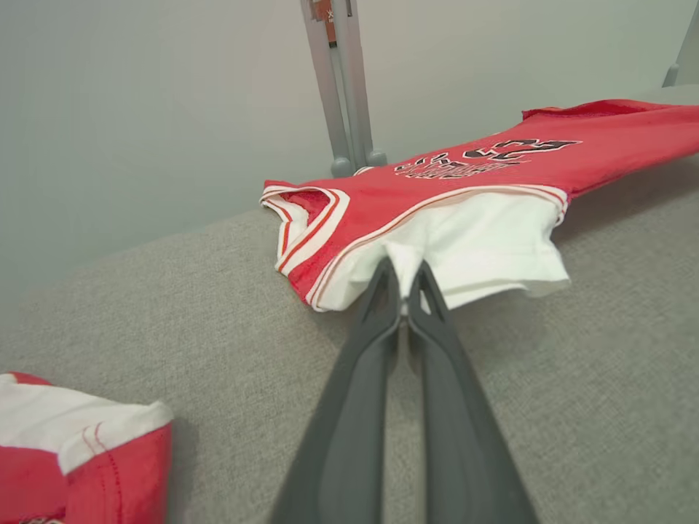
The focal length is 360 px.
How far back from the lens is the clothing near (34, 450)?
Answer: The clothing near (34, 450) sits about 7 inches away.
Let me know whether the spot at (486, 213) is farther from the camera than 9 inches. (yes/no)
Answer: no
Tell me the distance between the camera and the grey post near (351, 87).
Answer: The grey post near (351, 87) sits about 23 inches away.
the depth at the spot at (535, 348)?
Answer: I'd say 7 inches.
